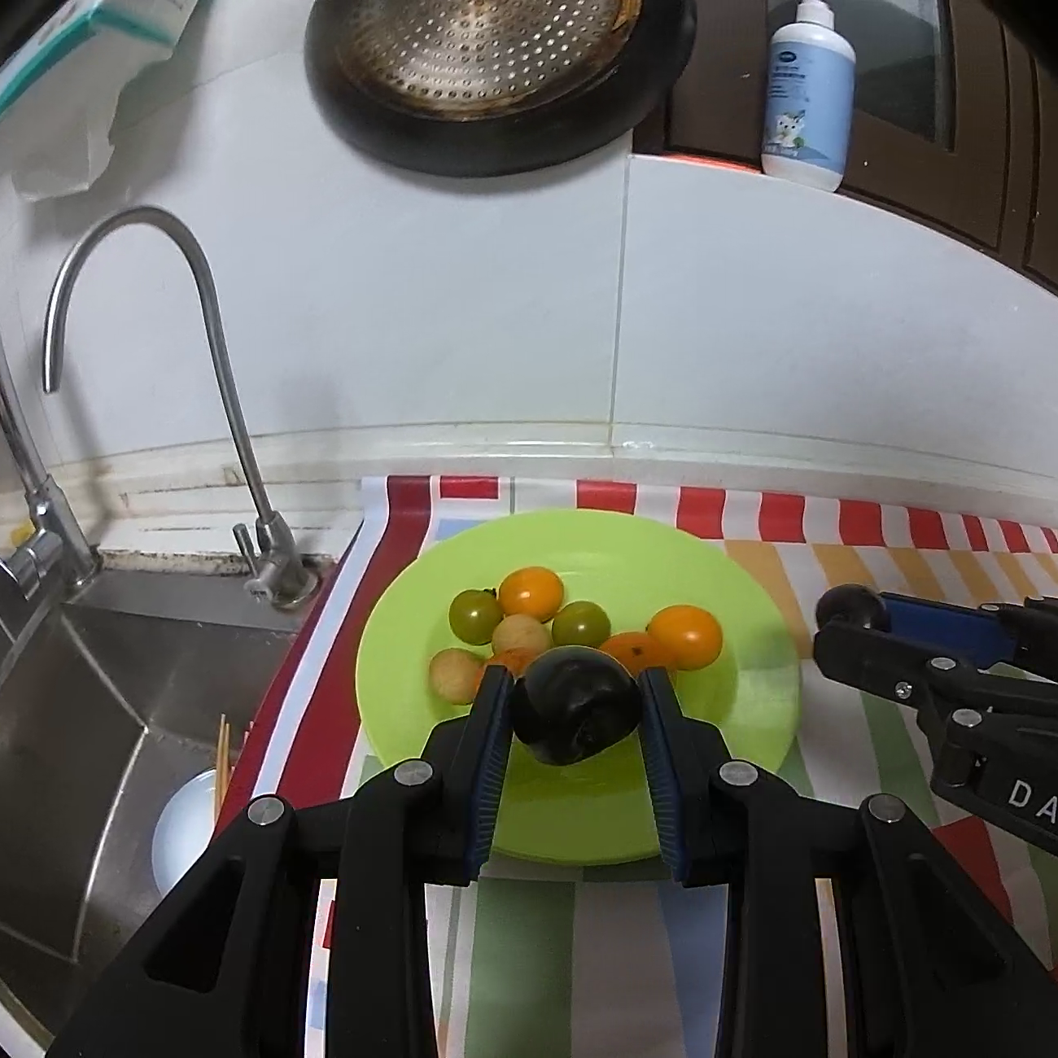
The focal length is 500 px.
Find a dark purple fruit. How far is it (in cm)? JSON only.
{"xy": [575, 714], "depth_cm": 10.0}
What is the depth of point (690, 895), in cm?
15.8
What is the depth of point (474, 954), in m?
0.14
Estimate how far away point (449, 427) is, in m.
0.33
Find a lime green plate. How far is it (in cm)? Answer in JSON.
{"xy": [710, 570], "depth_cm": 28.5}
